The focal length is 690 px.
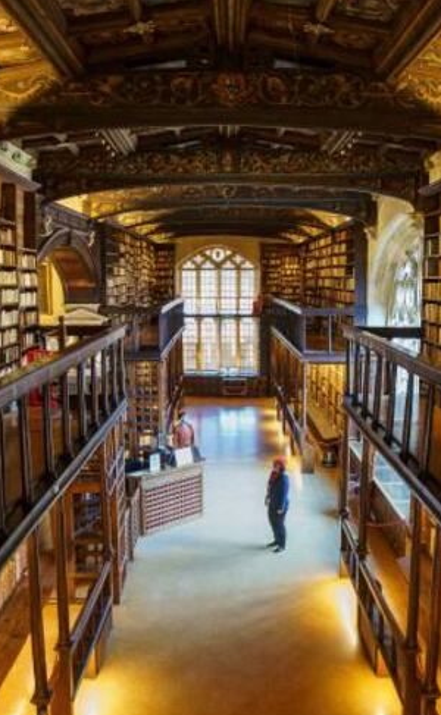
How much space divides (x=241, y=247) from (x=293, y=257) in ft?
5.86

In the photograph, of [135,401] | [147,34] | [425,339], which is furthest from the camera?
[135,401]

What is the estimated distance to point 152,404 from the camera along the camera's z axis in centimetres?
1133

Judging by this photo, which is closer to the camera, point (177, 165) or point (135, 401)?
point (177, 165)

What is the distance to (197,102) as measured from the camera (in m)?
5.77

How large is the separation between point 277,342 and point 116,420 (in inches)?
452

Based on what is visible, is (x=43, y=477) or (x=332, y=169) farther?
(x=332, y=169)

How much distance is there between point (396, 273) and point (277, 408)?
6.26m

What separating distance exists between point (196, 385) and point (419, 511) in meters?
15.3

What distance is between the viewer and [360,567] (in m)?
6.11

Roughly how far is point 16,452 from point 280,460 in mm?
4241

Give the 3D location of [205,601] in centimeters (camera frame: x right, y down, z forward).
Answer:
(-16, 248, 695)

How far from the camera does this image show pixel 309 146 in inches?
350

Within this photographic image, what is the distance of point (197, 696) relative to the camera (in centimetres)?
535

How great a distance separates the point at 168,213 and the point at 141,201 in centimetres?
383

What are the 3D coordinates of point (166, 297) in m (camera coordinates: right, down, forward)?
(-1.66, -1.86, 21.20)

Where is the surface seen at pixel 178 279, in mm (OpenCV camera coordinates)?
(-1315, -2440, 21474)

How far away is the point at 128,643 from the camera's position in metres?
6.14

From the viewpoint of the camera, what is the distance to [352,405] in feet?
21.2

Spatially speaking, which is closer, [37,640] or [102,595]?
[37,640]

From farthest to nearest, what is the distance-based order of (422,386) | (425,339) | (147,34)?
1. (425,339)
2. (422,386)
3. (147,34)

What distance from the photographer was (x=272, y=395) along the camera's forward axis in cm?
2004

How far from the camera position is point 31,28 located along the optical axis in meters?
4.53
